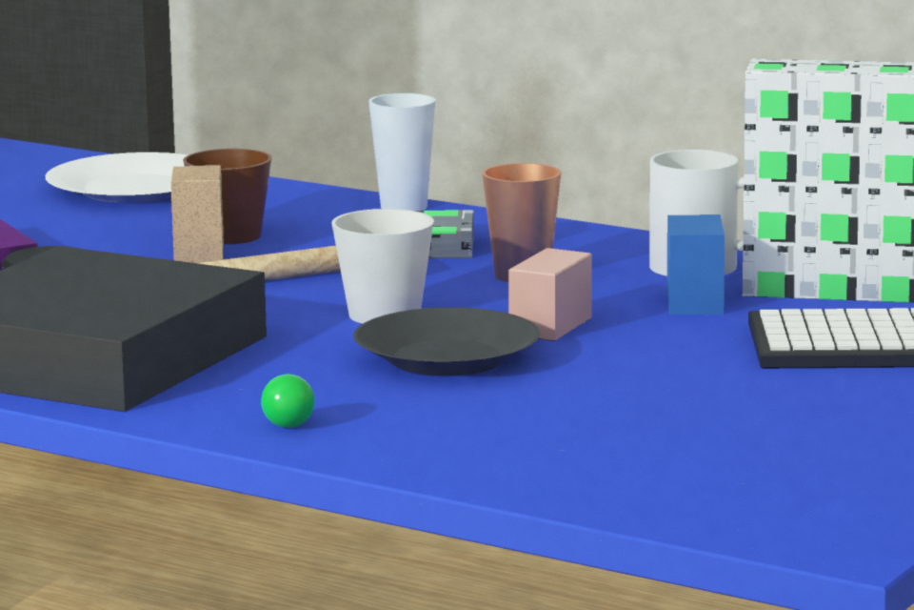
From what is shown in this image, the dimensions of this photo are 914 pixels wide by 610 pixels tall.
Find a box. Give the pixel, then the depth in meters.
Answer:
[197,213], 2.841 meters

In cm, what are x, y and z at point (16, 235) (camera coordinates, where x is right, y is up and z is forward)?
(-41.8, 6.5, 284.1)

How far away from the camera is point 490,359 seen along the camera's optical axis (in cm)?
250.5

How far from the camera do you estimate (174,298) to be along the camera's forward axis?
254.5 cm

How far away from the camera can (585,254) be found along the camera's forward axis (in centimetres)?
265.9

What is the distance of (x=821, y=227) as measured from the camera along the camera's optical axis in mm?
2712

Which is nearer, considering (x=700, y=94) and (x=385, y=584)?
(x=385, y=584)

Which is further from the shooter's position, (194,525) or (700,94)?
(700,94)

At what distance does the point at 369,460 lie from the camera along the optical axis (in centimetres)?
232.1

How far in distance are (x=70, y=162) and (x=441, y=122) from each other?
2072 mm

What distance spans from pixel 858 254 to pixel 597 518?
24.23 inches

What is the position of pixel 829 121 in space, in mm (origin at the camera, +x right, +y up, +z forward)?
(334, 164, 2684)

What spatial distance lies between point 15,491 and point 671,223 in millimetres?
1658

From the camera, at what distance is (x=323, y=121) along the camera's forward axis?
524.5 cm

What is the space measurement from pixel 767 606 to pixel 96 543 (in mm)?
889

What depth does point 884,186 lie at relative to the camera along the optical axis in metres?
2.691

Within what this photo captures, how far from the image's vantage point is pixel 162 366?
2.488 m

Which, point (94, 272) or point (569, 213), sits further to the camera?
point (569, 213)
